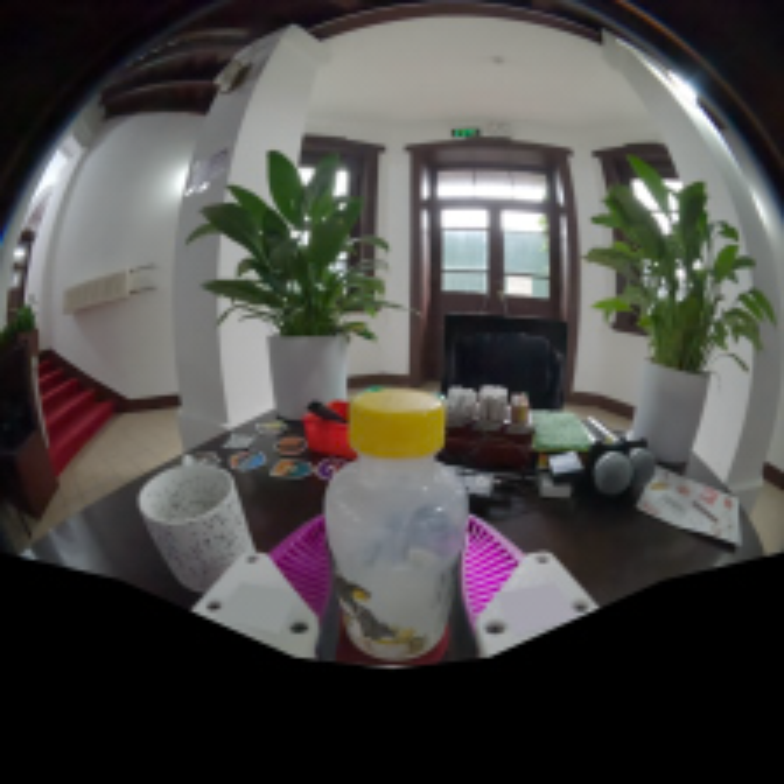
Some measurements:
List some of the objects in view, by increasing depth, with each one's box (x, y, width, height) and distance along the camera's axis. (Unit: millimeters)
white speckled cup: [140, 466, 116, 126]; 229 mm
round sticker: [270, 458, 42, 22]; 389 mm
round sticker: [315, 458, 31, 25]; 394 mm
green cloth: [532, 410, 60, 42]; 398 mm
red plastic container: [304, 399, 53, 59]; 413 mm
round sticker: [276, 438, 32, 17]; 451 mm
potted green plant: [186, 150, 216, 270]; 462 mm

